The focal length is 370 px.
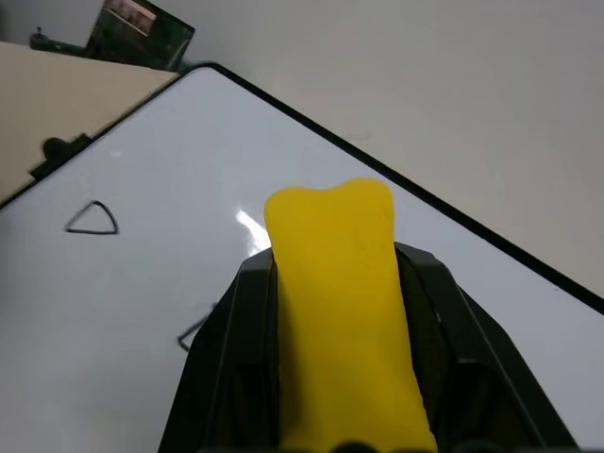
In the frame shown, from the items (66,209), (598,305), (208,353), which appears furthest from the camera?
(66,209)

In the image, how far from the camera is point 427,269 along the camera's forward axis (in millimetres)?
81

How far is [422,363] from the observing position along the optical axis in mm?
73

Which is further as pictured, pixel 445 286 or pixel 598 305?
pixel 598 305

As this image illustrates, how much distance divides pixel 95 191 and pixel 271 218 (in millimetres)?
115

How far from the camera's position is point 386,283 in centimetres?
8.3

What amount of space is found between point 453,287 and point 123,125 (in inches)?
6.82

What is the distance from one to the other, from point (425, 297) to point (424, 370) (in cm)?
1.4

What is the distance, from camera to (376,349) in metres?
0.078

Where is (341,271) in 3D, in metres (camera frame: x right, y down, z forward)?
(0.010, 0.010, 0.084)

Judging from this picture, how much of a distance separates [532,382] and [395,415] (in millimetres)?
24

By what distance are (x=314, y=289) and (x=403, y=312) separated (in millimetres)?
20

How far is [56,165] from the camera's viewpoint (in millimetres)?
177

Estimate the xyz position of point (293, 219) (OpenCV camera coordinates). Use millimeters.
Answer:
(-1, -2, 92)

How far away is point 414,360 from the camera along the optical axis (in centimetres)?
7.7

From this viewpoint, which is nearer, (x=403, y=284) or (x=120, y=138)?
(x=403, y=284)

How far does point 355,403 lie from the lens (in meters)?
0.074

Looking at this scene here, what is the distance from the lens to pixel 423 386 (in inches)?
2.85

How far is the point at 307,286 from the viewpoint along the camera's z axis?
8.4 centimetres

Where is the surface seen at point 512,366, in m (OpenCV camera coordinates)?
(0.036, 0.024, 0.062)

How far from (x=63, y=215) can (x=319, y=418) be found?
0.484 feet

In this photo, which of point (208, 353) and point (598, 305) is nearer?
point (208, 353)

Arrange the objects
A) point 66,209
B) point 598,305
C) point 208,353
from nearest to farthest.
point 208,353 → point 598,305 → point 66,209
